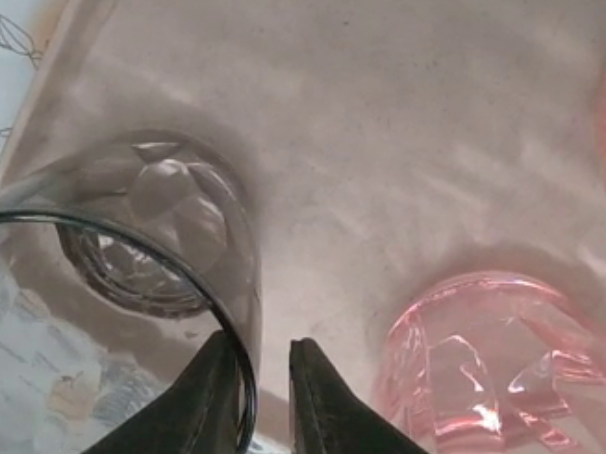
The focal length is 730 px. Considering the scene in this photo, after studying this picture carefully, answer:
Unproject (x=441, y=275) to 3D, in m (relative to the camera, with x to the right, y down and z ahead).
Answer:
(0.039, 0.014, 0.208)

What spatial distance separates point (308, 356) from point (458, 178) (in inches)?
3.45

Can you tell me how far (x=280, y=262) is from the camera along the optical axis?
21.0 centimetres

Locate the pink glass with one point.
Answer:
(510, 360)

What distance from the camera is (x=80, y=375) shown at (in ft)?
0.620

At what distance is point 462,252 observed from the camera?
0.670ft

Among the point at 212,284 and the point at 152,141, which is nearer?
the point at 212,284

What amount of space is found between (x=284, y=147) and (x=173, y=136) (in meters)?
0.030

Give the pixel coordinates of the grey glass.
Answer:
(49, 317)

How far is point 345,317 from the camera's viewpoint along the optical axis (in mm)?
216

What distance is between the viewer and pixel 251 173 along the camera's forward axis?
199mm

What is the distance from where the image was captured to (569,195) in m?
0.195

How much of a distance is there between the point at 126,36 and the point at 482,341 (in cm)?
12.4

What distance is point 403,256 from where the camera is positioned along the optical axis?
20.6 centimetres

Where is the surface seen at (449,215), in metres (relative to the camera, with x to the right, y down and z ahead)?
(0.039, -0.003, 0.200)

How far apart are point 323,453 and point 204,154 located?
0.123 m

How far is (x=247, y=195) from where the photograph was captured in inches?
7.92

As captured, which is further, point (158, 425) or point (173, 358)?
point (173, 358)

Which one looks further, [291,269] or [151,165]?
[291,269]
